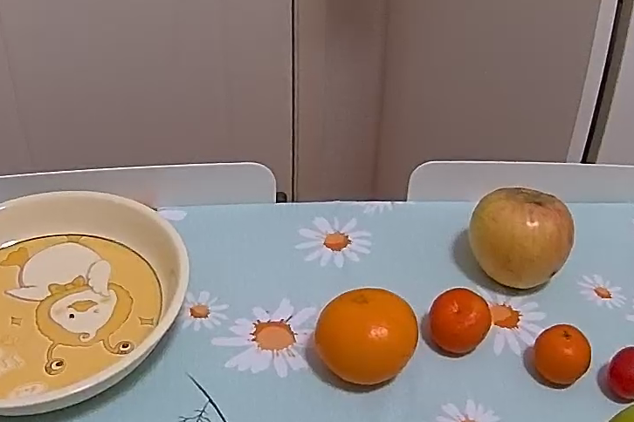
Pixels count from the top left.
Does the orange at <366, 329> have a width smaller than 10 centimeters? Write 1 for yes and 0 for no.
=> 1
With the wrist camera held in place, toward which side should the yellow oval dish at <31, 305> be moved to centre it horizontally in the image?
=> Right
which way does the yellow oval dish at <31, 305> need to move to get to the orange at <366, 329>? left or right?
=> Right
